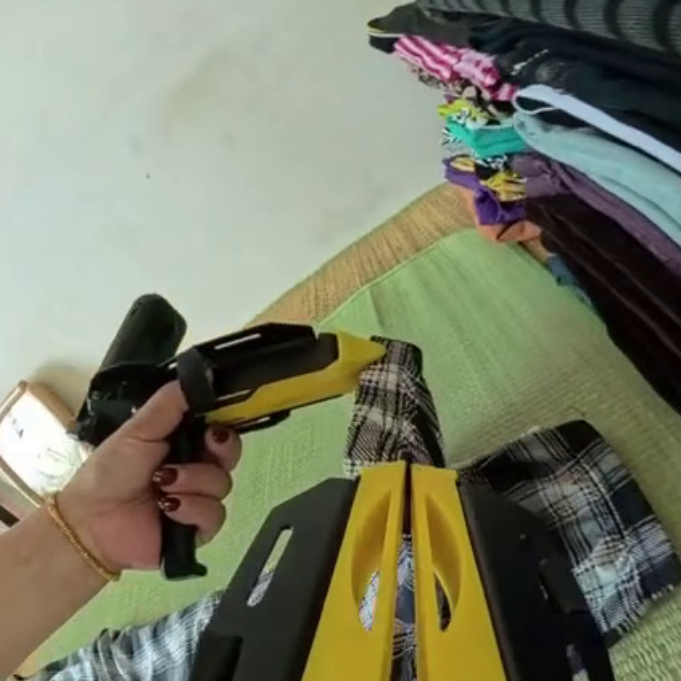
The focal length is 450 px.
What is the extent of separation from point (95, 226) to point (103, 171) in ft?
0.40

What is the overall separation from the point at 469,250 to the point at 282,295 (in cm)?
51.7

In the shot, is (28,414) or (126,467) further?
(28,414)

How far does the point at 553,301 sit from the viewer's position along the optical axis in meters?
0.46

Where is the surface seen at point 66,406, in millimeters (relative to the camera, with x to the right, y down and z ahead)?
(-753, 133, 1141)

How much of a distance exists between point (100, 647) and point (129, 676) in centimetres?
11.3

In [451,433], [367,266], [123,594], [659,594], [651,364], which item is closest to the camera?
[659,594]

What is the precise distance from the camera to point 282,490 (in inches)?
20.44

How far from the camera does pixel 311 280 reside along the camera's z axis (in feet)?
3.33

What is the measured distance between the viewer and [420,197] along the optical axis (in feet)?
3.23

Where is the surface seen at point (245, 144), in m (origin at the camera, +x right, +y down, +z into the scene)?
(-0.199, -0.411, 0.925)

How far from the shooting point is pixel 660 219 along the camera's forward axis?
0.857 ft

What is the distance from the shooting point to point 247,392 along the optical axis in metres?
0.23

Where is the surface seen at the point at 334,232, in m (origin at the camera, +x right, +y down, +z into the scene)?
(-0.018, -0.238, 1.018)

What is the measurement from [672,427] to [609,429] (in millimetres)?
49

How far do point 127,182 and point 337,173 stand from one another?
0.44 meters

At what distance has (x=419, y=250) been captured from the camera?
77.9cm

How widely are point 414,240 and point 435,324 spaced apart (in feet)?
0.98

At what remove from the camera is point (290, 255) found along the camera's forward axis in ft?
3.40

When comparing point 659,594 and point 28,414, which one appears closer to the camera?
point 659,594

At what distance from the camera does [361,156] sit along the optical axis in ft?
3.11

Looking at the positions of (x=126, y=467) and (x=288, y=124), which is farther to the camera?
(x=288, y=124)

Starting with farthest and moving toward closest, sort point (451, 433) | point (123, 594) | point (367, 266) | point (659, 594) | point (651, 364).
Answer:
point (367, 266) → point (123, 594) → point (451, 433) → point (651, 364) → point (659, 594)
